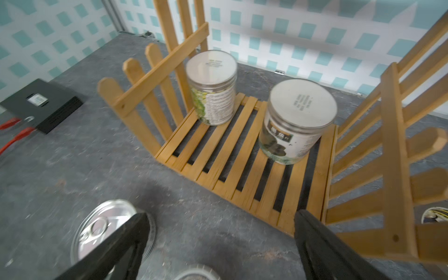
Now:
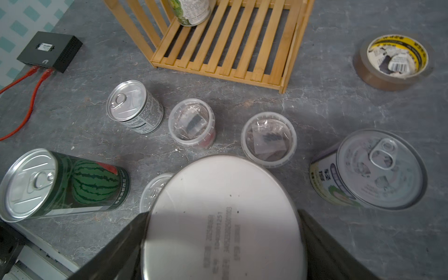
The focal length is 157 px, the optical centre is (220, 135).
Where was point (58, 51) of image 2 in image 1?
[50, 110]
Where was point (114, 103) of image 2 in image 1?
[87, 233]
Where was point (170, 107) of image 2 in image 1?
[166, 229]
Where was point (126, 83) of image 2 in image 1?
[113, 202]
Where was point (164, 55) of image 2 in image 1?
[173, 153]
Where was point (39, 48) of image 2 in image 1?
[30, 99]
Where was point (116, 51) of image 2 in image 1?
[118, 125]
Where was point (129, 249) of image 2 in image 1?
on the gripper
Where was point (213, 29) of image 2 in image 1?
[235, 136]
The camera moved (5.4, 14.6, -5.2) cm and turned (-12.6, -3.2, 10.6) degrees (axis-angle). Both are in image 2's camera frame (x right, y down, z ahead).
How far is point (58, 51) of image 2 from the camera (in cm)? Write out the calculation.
Match in image 1: (50, 110)
Lens distortion: small, but non-square pixels can throw off triangulation
Depth by eye: about 41.5 cm
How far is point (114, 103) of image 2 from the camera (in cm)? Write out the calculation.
Match in image 1: (87, 233)
Lens distortion: small, but non-square pixels can throw off triangulation
Depth by eye: about 27.6 cm
